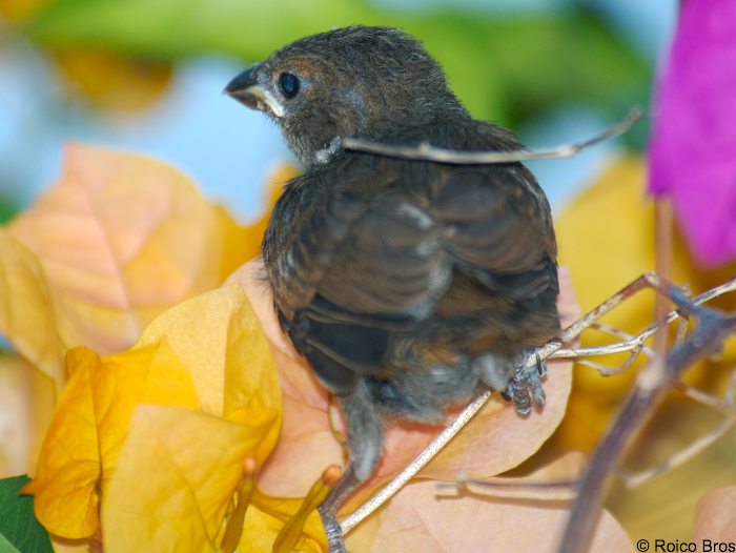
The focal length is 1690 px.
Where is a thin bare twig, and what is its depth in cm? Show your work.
Location: (489, 157)
Edges: (346, 148), (642, 115)
Span in the image = sqrt((642 - 346)^2 + (148 - 115)^2) = 298 px
Real span: about 4.0 cm
Depth = focal length * real span / span in the image = 1690 * 4.0 / 298 = 22.7 cm
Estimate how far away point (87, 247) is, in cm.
28.5
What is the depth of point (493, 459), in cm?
26.1
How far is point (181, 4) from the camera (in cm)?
33.0
